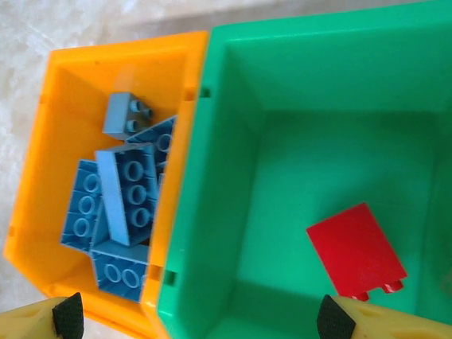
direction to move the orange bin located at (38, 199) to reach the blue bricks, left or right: right
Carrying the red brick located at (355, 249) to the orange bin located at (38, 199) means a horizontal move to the left in the frame.
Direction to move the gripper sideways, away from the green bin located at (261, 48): left.
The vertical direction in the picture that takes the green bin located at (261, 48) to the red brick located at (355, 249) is down.
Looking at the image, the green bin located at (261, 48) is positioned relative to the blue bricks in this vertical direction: up.
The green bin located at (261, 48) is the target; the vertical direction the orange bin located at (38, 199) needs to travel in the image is up.
